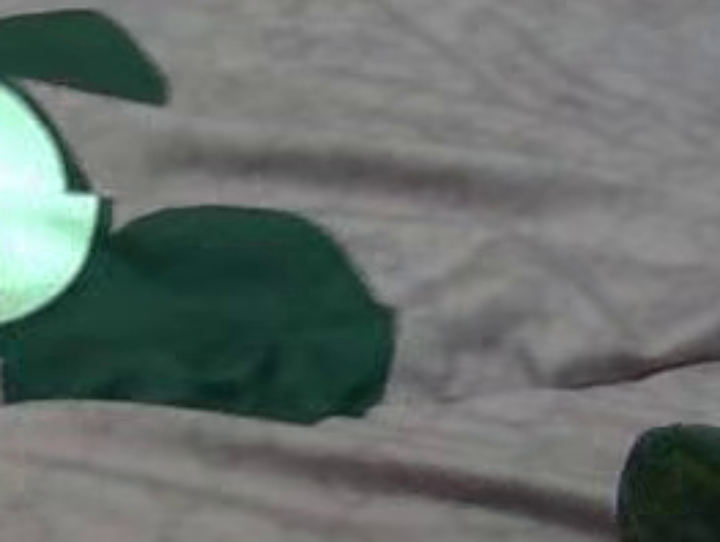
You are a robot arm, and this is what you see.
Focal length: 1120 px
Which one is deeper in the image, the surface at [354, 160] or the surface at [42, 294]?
the surface at [354, 160]

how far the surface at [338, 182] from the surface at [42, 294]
10.2 cm

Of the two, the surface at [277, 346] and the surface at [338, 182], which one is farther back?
the surface at [338, 182]

